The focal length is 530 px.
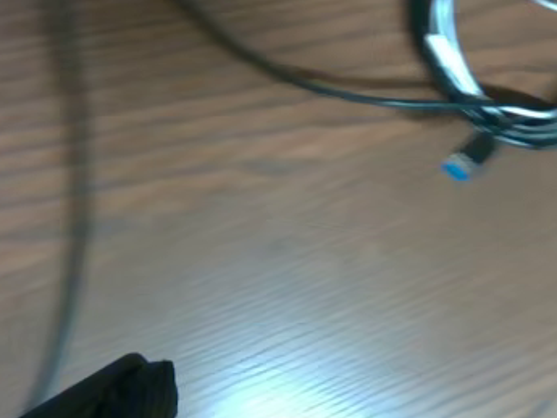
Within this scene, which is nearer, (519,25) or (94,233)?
(94,233)

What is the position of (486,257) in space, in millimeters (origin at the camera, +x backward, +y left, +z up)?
(-293, -122, -29)

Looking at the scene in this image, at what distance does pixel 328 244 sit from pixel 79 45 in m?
0.155

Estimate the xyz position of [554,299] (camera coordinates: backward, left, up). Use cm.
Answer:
(-29.9, -16.9, -5.6)

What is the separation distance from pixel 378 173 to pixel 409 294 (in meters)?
0.070

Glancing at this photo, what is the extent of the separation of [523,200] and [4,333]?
27.8 cm

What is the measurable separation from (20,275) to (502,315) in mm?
252

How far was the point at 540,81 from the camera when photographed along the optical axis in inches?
11.86

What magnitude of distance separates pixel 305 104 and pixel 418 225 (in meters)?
0.092

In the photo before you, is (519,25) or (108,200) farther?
(519,25)

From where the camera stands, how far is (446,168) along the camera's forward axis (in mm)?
292

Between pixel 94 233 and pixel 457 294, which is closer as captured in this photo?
pixel 94 233

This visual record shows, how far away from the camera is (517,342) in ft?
0.968

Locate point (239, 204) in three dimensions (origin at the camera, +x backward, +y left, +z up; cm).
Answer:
(-27.7, 1.9, 0.3)

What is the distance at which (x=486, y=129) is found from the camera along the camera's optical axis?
0.946 ft

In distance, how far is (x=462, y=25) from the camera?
296 mm

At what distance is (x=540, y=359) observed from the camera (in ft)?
0.973

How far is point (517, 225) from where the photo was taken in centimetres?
29.6

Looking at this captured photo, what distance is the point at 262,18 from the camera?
0.920ft

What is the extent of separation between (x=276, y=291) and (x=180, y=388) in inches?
2.58

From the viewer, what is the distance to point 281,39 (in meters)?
0.281
